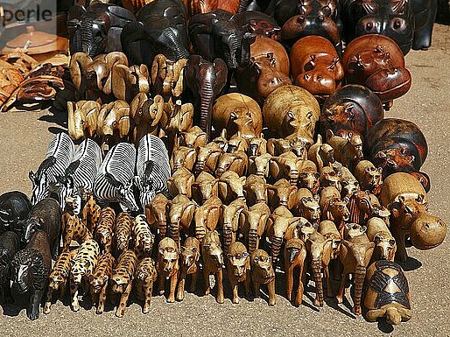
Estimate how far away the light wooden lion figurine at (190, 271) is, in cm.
455.1
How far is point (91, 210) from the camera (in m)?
4.945
